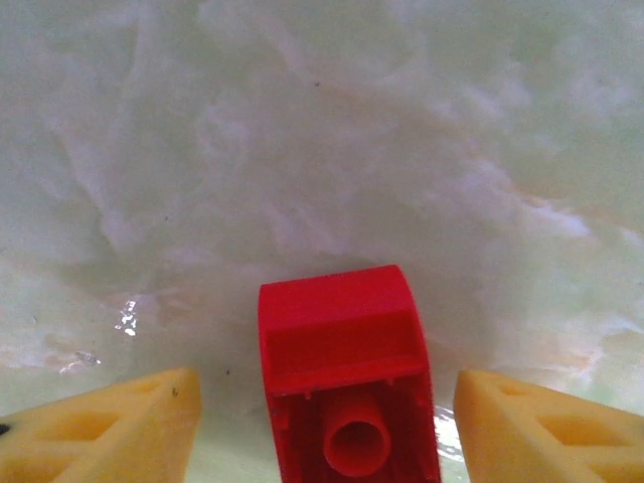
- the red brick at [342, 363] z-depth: 77mm
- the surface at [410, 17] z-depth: 88mm
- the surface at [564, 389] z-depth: 103mm
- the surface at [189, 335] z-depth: 95mm
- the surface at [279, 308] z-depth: 81mm
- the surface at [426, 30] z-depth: 89mm
